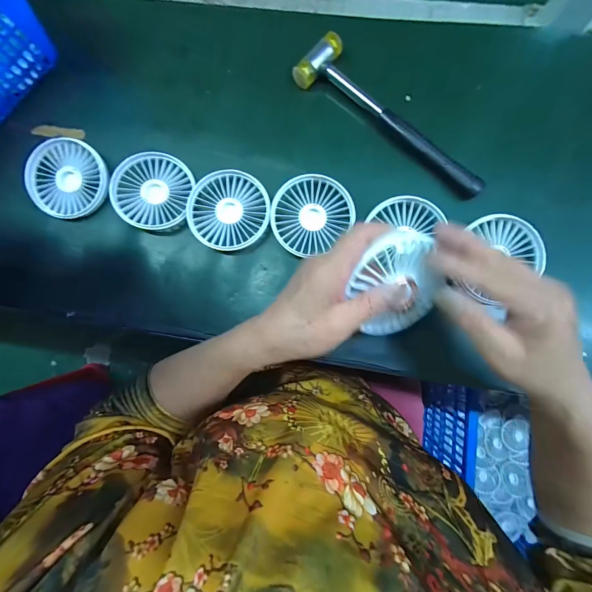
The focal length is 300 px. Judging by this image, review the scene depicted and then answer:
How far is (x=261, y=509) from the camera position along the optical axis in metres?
0.16

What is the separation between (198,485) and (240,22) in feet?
1.59

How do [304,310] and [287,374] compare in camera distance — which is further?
[287,374]

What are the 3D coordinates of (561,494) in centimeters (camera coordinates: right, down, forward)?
(22.4, 16.7, 25.0)

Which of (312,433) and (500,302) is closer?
(500,302)

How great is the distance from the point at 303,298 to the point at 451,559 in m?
0.19

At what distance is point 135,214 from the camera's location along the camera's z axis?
33.0 cm

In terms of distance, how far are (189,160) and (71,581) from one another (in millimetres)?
356

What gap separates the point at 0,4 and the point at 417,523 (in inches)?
23.02

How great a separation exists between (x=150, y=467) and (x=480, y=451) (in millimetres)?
957

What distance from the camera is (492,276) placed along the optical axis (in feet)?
0.63

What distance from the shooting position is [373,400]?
364 millimetres

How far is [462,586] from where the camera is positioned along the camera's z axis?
176 millimetres

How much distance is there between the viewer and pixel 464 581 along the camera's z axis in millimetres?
179

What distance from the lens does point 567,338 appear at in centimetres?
18.2

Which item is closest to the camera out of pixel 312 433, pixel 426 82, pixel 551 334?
pixel 551 334

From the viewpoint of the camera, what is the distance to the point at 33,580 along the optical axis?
0.12m

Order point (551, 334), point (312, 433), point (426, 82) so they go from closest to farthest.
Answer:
point (551, 334)
point (312, 433)
point (426, 82)

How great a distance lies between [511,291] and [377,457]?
161 millimetres

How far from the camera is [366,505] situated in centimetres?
18.9

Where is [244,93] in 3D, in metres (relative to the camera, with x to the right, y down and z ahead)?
(-0.063, -0.245, 0.357)

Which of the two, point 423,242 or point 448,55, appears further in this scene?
point 448,55

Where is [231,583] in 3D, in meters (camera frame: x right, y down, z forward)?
(-0.029, 0.128, 0.132)
